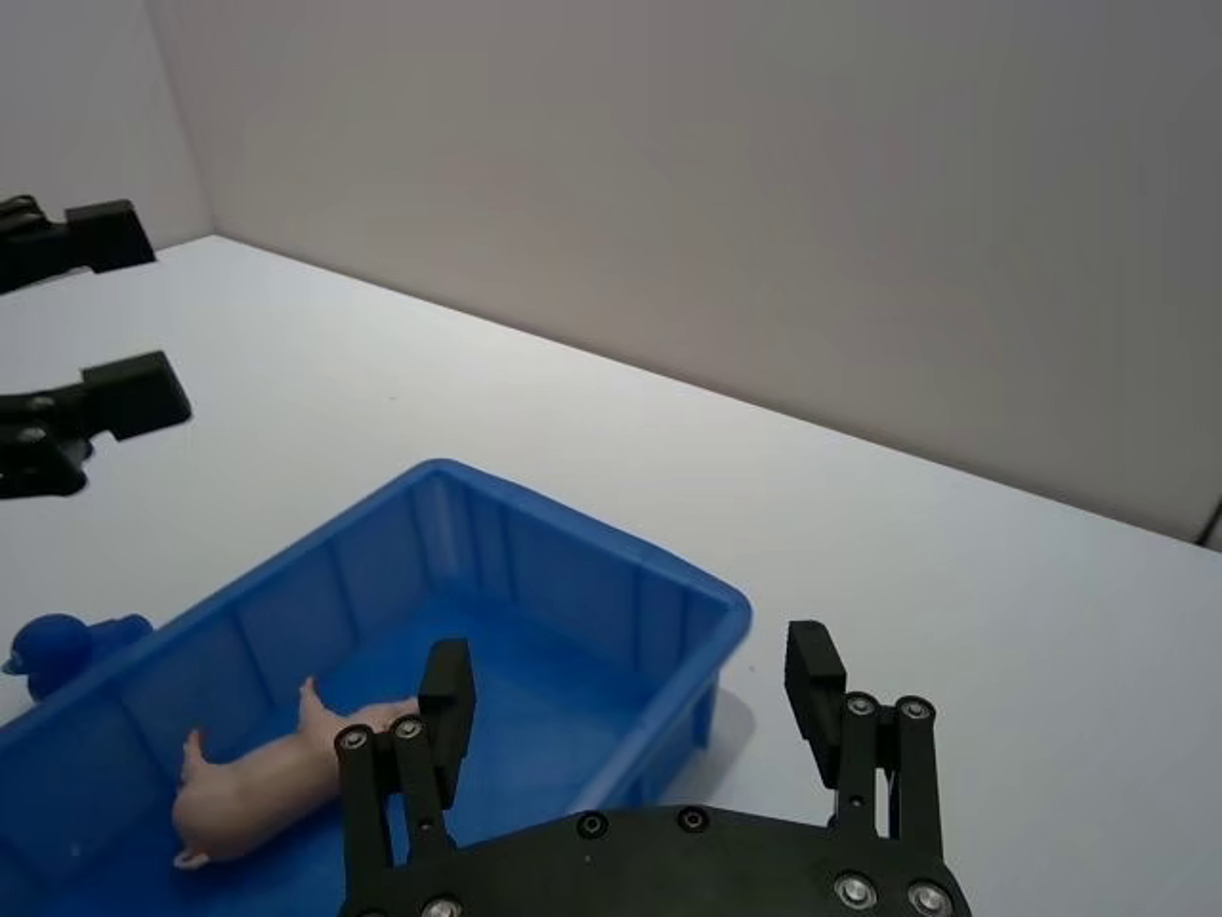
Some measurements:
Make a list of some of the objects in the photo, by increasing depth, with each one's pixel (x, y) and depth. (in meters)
1. pink toy pig: [220, 810]; 0.261 m
2. blue toy duck: [52, 650]; 0.314 m
3. blue plastic bin: [598, 652]; 0.351 m

